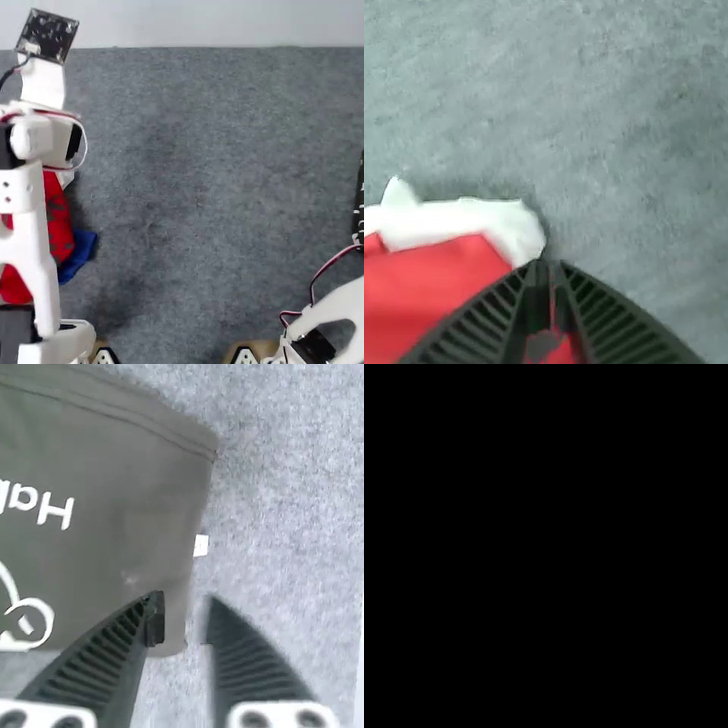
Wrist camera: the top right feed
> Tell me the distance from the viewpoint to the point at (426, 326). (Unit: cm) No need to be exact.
From the lens, the point at (426, 326) is about 24 centimeters away.
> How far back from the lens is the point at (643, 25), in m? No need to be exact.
The point at (643, 25) lies at roughly 0.35 meters from the camera.
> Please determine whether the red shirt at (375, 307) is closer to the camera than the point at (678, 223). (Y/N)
Y
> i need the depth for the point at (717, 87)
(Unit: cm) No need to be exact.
The distance from the camera to the point at (717, 87) is 33 centimeters.
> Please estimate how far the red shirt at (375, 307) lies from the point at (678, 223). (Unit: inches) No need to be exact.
Measured in 3D, the distance from the red shirt at (375, 307) to the point at (678, 223) is 8 inches.
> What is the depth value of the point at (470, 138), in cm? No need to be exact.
The point at (470, 138) lies at roughly 36 centimeters from the camera.
